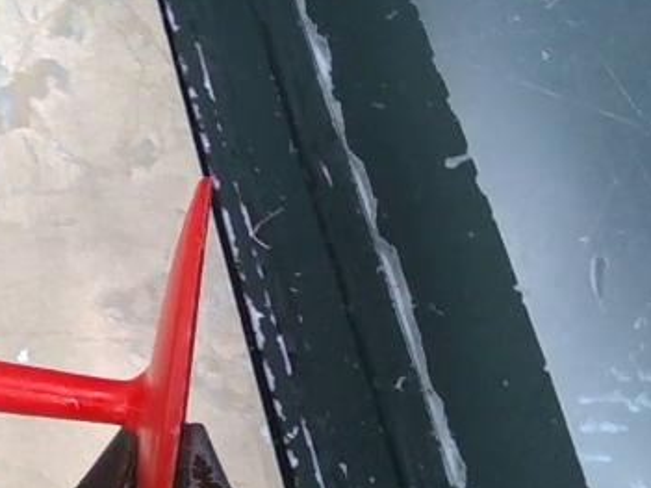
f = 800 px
[request] Give an estimate of the distance between the spot at pixel <314, 349> and the spot at pixel <219, 12>. In cm, please.
[reply] Just about 16.9 centimeters.
[request] The spot at pixel <620, 331> is how far from the spot at pixel <405, 231>? In cm, please.
[reply] Just about 9.4 centimeters.
[request] How far off is the spot at pixel <620, 331> from whoever took this picture? In cm, please.
[reply] Looks like 33.8 centimeters.
